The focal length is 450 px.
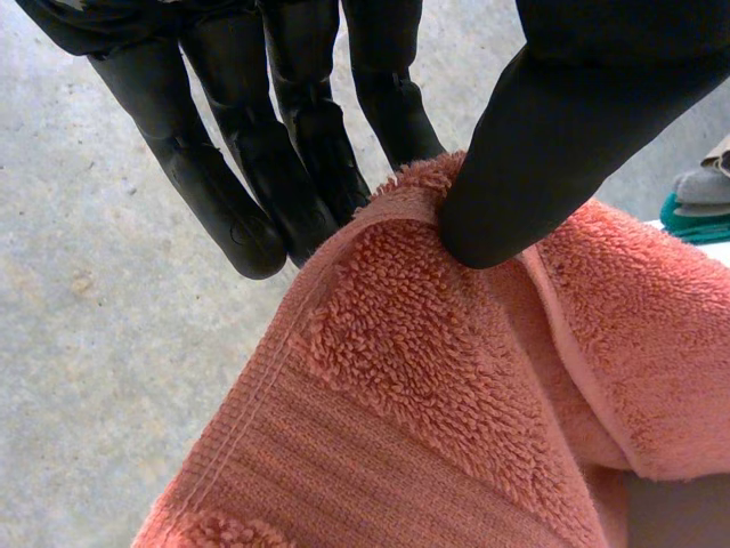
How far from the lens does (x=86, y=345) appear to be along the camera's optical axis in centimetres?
57.9

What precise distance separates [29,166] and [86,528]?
46.7cm

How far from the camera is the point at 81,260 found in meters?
0.583

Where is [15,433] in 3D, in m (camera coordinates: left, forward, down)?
(0.430, 0.545, 0.191)

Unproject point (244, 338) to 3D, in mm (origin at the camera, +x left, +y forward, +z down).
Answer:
(180, 665, 90)

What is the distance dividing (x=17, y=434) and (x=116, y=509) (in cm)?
15.5

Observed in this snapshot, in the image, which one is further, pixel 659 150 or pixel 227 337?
pixel 659 150

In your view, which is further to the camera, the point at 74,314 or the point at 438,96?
the point at 438,96

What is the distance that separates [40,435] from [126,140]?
0.397 metres

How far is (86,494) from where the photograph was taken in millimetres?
569

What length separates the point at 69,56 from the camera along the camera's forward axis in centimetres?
58.4

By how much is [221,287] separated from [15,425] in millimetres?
297

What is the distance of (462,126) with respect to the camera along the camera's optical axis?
2.780ft

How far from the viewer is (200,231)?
2.120 feet

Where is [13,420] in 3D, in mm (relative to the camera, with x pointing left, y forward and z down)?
(433, 545, 175)

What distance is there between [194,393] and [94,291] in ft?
0.627

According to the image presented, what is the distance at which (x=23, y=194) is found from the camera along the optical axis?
56.1cm

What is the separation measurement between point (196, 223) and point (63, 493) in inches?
15.24

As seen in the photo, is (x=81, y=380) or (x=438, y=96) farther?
(x=438, y=96)

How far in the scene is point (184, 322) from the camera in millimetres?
630

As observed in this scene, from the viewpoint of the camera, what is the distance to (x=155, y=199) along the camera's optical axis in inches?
24.55
